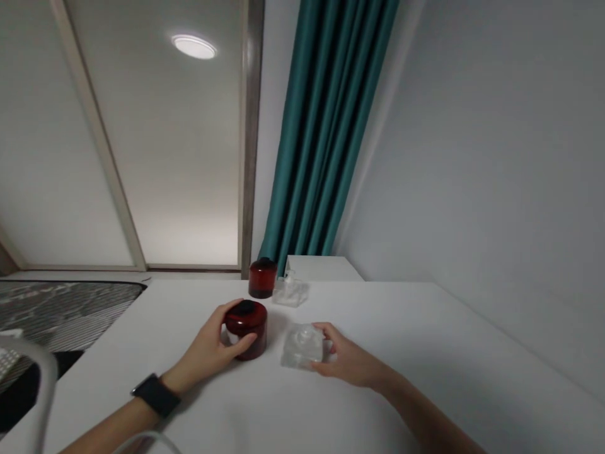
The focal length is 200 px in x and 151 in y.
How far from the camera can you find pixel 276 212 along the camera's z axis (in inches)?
47.40

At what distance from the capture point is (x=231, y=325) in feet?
1.080

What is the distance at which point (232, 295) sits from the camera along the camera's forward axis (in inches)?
61.99

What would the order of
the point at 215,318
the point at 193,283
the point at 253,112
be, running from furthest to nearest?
the point at 193,283 → the point at 253,112 → the point at 215,318

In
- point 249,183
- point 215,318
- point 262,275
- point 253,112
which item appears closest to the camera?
point 215,318

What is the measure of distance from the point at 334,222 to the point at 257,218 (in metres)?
0.509

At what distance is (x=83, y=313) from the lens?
1.998ft

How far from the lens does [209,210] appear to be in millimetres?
1720

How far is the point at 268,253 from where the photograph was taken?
1.368m

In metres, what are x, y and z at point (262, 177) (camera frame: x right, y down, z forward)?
(-0.237, -0.381, 1.149)

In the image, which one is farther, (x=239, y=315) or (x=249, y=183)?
(x=249, y=183)

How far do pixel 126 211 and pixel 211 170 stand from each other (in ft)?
2.391

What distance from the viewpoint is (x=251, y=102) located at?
0.978 m

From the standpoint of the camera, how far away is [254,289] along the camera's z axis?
51.6 centimetres

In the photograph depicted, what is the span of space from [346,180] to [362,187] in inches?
7.13

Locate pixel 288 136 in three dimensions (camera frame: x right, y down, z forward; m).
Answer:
(-0.071, -0.588, 0.980)

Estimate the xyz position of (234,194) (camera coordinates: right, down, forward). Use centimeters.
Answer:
(-59.9, -37.5, 172.3)

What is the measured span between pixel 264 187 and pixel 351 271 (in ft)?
3.076

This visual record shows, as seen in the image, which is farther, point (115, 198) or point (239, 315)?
point (115, 198)

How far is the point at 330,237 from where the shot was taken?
1.354m

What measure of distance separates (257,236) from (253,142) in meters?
0.768

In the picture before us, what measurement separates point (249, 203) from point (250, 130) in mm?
527

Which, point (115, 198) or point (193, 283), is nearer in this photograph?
point (115, 198)
